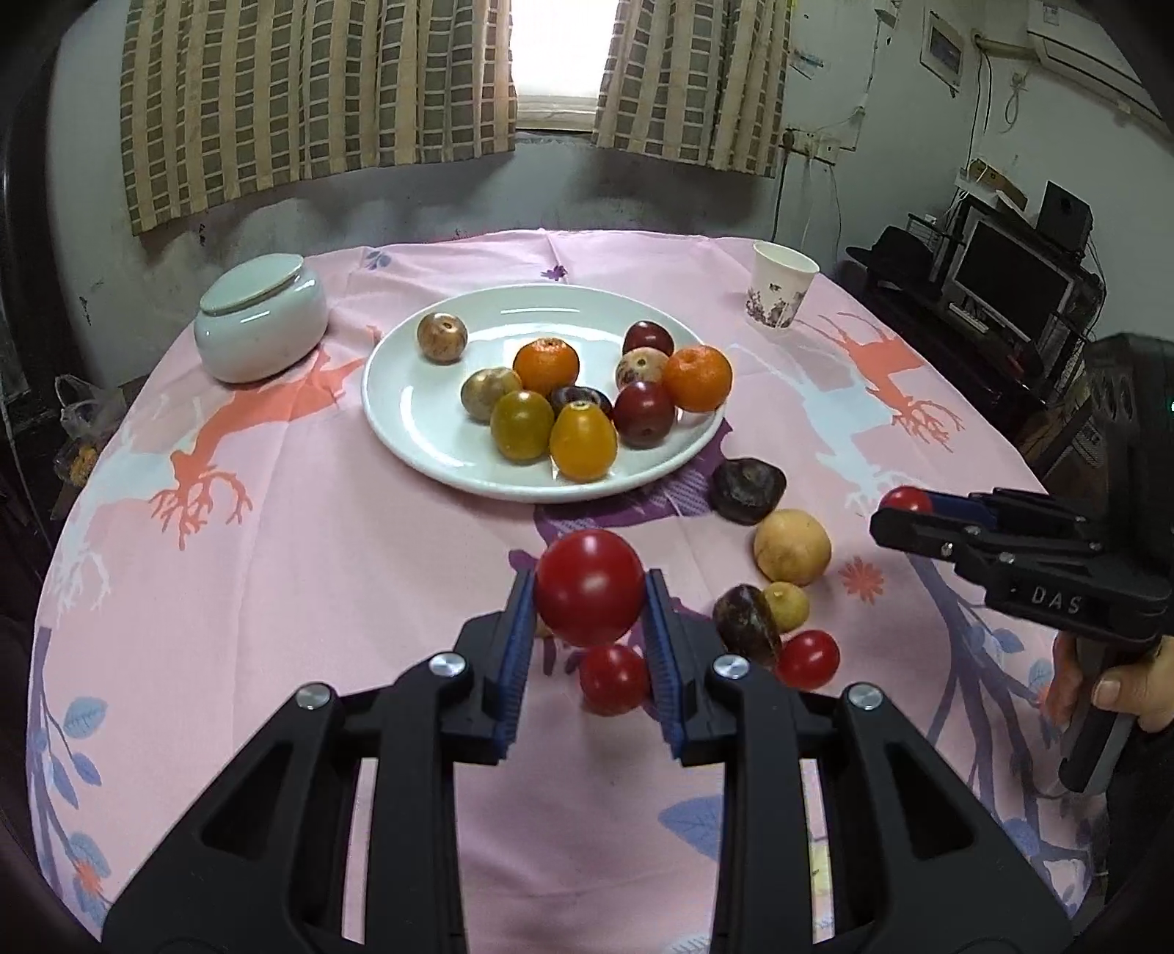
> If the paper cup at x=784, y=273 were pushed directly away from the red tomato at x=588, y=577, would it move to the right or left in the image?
right
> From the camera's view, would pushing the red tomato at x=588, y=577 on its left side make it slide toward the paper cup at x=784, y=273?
yes
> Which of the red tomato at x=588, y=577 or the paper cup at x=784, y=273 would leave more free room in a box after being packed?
the red tomato
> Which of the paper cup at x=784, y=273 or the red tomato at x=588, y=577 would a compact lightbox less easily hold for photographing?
the paper cup
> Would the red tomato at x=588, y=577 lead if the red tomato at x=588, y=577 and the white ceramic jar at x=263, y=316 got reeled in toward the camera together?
yes
